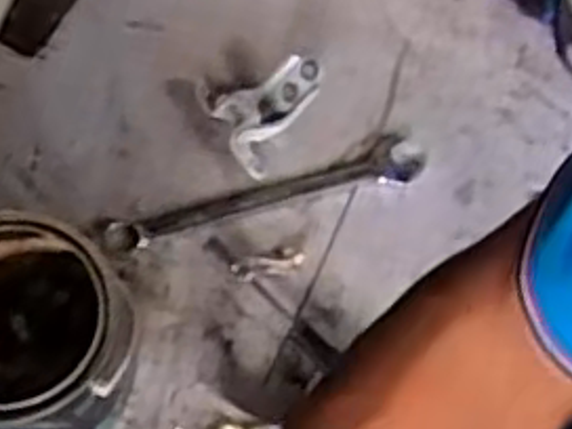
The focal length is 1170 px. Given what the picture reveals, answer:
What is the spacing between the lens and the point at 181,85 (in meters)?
1.076

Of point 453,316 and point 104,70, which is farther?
point 104,70

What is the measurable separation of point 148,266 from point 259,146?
14.5 centimetres

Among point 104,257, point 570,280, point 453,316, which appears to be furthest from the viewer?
point 104,257

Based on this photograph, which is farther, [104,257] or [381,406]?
[104,257]

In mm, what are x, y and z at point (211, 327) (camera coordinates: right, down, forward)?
(-64, 96, 995)

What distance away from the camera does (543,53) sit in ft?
3.605

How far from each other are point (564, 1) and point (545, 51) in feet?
0.164

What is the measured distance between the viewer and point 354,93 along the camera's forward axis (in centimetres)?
105.6

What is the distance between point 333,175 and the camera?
1043 millimetres

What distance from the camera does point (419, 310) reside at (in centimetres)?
43.6

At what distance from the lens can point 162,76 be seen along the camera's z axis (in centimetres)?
107.6

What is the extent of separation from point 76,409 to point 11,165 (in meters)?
0.278

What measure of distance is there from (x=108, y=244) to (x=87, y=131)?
113 mm

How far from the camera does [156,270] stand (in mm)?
1009

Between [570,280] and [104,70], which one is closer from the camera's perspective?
[570,280]

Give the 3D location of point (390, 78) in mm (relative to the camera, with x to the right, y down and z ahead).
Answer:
(95, -124, 1069)

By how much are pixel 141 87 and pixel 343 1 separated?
211 mm

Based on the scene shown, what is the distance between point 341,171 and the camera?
1044 mm

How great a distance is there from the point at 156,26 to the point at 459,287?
2.378 ft

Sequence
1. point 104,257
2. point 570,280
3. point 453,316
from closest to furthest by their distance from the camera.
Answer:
point 570,280
point 453,316
point 104,257

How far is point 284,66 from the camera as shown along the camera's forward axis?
1.043 m

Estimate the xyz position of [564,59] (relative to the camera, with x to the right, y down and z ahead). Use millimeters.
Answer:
(262, -145, 1099)
